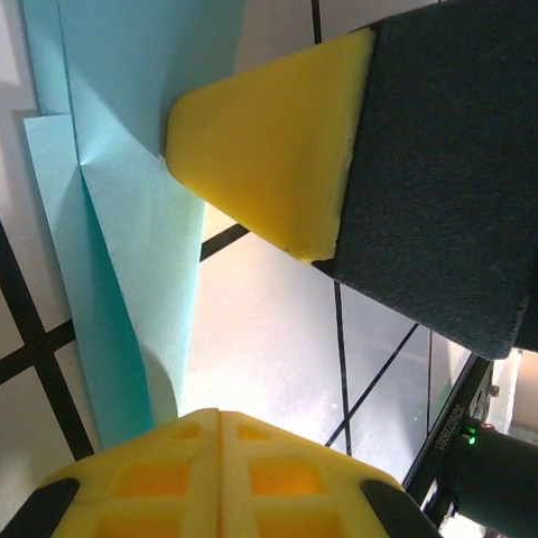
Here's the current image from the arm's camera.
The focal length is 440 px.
Is the paper at (128, 56) on the left or right of the gripper as seen in the photo?
left
The paper at (128, 56) — how far ahead of the fingertips along the approach axis in cm?
1.9
Teleop question: on the wrist feed, do I drive up or down to aim at the paper at (128, 56)?
up
